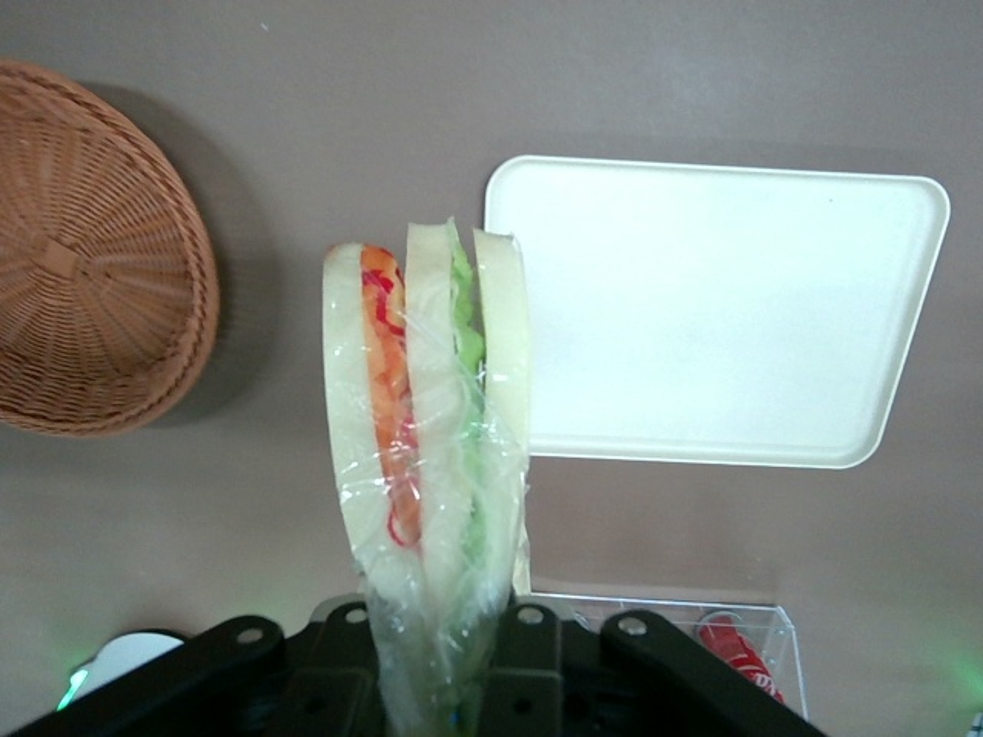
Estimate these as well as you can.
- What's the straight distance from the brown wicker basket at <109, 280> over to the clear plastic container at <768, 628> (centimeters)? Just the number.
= 73.2
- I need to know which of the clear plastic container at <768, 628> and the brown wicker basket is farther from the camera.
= clear plastic container
